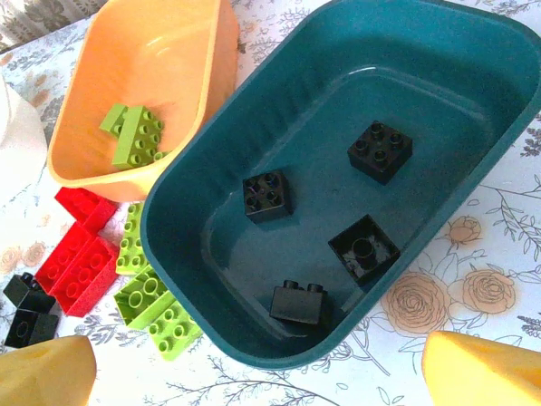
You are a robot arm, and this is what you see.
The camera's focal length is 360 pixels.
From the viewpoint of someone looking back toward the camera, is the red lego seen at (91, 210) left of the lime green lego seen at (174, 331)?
no

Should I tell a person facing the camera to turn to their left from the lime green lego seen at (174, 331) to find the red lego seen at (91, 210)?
no

